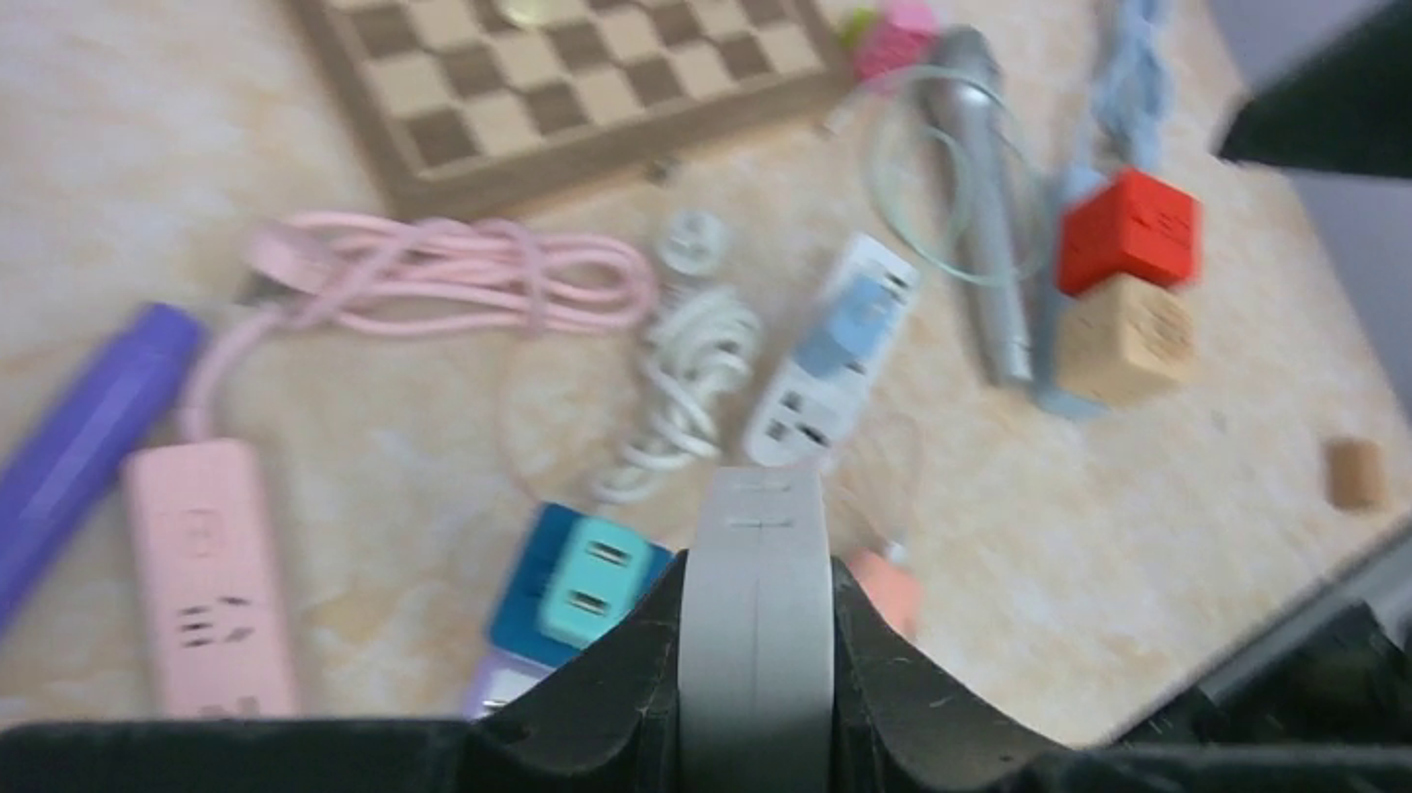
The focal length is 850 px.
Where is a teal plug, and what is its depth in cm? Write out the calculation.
Position in the image: (596, 581)
Endpoints: (570, 644), (621, 526)
Span in the image = √((621 − 570)² + (644 − 526)²) = 129 px
Real span ≈ 4.3 cm
Distance from the camera = focal length × real span ÷ span in the image = 850 × 4.3 ÷ 129 = 28.3 cm
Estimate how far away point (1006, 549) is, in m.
0.516
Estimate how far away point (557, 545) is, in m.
0.325
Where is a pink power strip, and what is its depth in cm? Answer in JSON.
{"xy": [206, 565], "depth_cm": 33.3}
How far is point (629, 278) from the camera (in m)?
0.435
